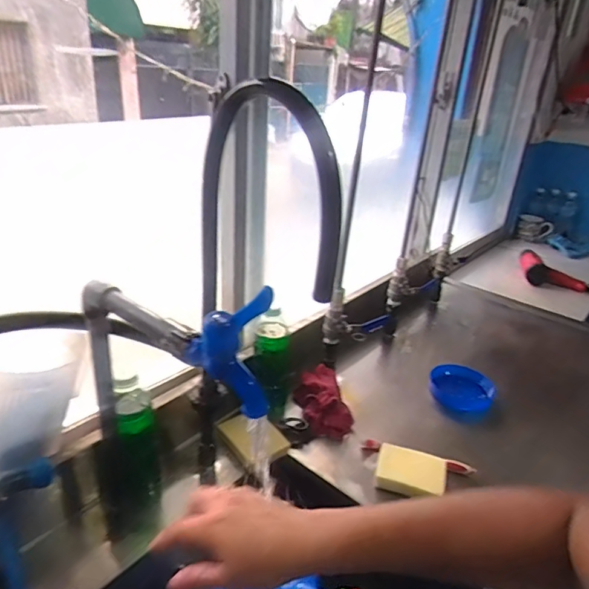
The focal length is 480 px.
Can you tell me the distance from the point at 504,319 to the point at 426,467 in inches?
27.08

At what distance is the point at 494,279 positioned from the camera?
1572 millimetres

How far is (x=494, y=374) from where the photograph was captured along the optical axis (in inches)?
41.87

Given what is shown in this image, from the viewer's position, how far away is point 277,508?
412 mm

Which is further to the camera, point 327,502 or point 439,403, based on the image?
point 439,403

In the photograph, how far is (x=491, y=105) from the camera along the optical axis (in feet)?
4.712

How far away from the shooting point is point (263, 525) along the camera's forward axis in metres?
0.391

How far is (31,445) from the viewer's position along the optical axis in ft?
1.933

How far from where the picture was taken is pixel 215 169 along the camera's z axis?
519mm

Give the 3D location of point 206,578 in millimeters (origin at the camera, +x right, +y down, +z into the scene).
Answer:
(-72, 231, 390)

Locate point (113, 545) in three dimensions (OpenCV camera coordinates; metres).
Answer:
(-0.245, 0.341, 0.650)

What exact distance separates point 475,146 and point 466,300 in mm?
489

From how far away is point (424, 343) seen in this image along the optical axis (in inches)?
49.65

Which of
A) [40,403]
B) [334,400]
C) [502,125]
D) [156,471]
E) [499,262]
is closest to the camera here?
[40,403]

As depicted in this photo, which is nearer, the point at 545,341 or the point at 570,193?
the point at 545,341

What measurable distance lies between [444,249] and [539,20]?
2.637 feet

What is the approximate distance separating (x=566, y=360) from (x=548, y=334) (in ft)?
0.424

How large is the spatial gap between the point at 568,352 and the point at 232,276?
0.797 metres

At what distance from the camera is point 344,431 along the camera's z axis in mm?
831

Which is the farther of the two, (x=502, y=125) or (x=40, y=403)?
(x=502, y=125)

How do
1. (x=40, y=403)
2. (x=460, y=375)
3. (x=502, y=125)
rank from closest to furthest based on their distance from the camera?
(x=40, y=403) → (x=460, y=375) → (x=502, y=125)

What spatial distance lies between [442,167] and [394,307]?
1.439ft

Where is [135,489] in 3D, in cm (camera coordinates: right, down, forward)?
(-21.6, 26.4, 64.9)
